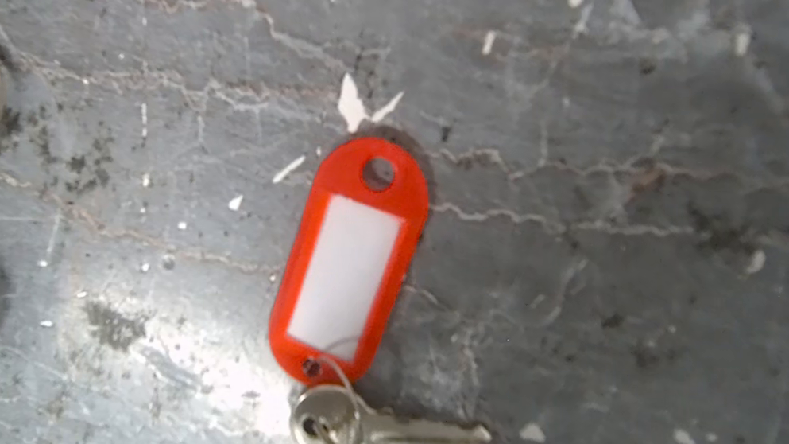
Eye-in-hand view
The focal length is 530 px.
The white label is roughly 1.5 cm across.
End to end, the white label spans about 3.0 cm.
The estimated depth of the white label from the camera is 10.4 cm.
